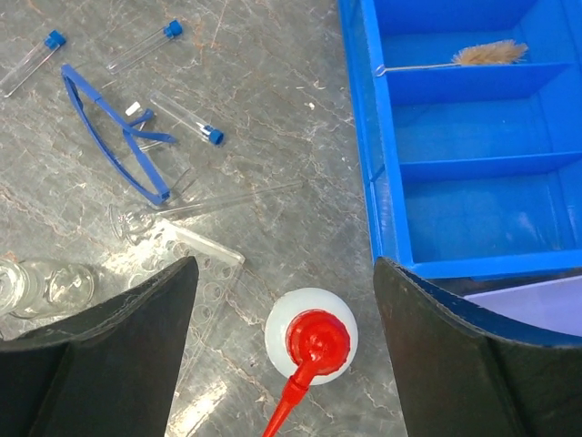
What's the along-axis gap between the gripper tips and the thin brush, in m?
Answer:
Roughly 0.264 meters.
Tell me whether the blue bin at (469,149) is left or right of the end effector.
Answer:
Going by the photo, right.
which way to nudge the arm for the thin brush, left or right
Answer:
Should be right.
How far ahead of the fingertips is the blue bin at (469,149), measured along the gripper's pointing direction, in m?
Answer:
0.198 meters forward.
